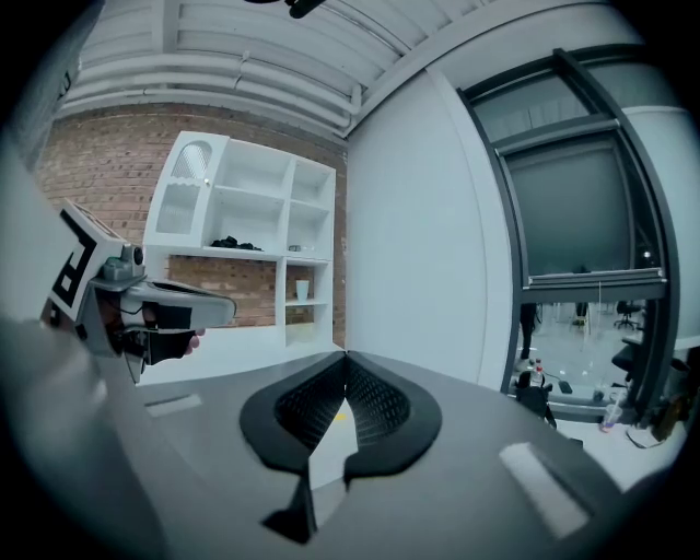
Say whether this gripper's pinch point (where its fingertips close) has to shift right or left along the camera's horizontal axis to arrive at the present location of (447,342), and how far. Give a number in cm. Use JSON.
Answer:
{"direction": "right", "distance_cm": 47.9}

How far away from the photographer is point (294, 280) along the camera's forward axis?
1.19m

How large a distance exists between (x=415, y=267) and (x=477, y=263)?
0.33 m

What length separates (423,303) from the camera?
83.5 centimetres

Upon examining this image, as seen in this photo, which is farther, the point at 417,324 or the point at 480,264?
the point at 417,324

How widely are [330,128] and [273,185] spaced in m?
0.84

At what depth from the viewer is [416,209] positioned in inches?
34.86

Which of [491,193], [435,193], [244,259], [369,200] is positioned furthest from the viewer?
[369,200]

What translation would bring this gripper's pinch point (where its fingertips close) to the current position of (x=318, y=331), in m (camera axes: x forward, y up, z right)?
(0.970, -0.323, -0.209)

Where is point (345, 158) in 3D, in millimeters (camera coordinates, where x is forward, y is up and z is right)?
(1508, 1229, -60)

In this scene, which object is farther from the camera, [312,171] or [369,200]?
[369,200]

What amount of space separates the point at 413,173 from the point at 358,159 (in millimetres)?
739

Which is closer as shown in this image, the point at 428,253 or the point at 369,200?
the point at 428,253

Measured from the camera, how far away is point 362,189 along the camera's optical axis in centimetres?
129.9

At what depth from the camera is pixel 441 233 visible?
2.510ft

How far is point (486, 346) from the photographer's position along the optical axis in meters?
0.55

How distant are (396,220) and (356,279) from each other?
556mm

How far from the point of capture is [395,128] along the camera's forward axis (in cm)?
99.0

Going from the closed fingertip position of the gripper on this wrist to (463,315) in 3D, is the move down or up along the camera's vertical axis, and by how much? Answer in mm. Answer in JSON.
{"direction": "down", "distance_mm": 126}

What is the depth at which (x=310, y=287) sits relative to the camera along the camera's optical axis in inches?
48.81

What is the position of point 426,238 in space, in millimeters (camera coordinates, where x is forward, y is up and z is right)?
(837, 201, 405)

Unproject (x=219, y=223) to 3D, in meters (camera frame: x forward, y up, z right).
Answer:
(0.840, 0.325, -0.810)

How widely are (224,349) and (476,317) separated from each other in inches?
47.78

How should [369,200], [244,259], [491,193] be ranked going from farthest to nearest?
[369,200] > [244,259] > [491,193]

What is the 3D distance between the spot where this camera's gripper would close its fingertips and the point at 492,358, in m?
0.78

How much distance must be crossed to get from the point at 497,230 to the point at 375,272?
29.96 inches

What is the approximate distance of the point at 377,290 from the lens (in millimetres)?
1122
